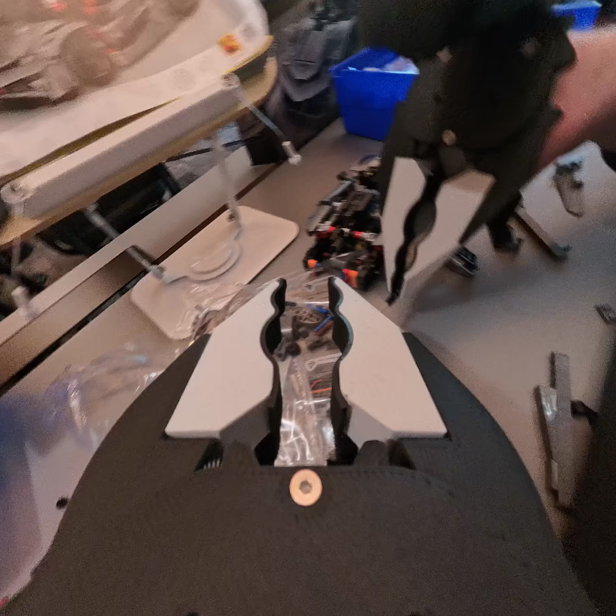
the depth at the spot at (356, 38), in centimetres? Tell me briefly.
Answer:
The distance from the camera to the spot at (356, 38) is 51.7 centimetres.
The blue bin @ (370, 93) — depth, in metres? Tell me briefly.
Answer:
The blue bin @ (370, 93) sits 0.415 metres from the camera.
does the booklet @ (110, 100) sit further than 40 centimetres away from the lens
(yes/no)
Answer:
no
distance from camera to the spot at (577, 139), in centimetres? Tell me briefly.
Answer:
The camera sees the spot at (577, 139) at a depth of 16.1 centimetres.
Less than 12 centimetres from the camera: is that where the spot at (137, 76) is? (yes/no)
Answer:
no
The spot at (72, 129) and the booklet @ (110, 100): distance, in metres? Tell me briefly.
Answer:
The distance of the spot at (72, 129) from the booklet @ (110, 100) is about 0.038 metres.
